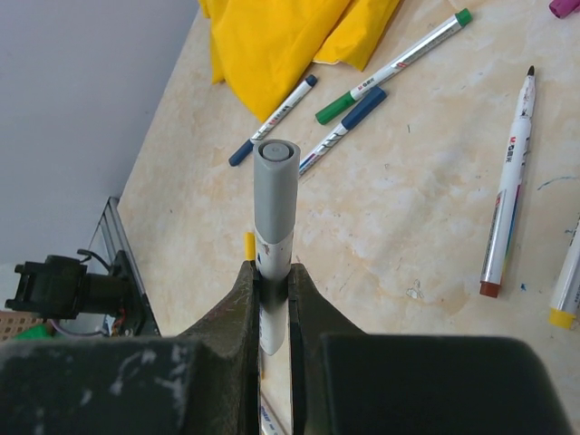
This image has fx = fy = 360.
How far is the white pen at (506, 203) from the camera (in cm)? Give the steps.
True size: about 13.5 cm
Edges: (489, 295), (533, 66)
Size in pixels = sqrt((533 - 489)^2 + (295 - 66)^2) = 233 px
Depth = focal length * true size / size in pixels = 360 * 13.5 / 233 = 20.9 cm
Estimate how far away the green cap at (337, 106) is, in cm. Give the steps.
True size: about 3.6 cm
Edges: (318, 120), (352, 97)
Size in pixels = sqrt((352 - 318)^2 + (120 - 97)^2) = 41 px
Depth = focal length * true size / size in pixels = 360 * 3.6 / 41 = 31.6 cm
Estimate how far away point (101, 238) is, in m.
0.786
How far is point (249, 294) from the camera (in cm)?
10.5
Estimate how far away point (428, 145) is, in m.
0.247
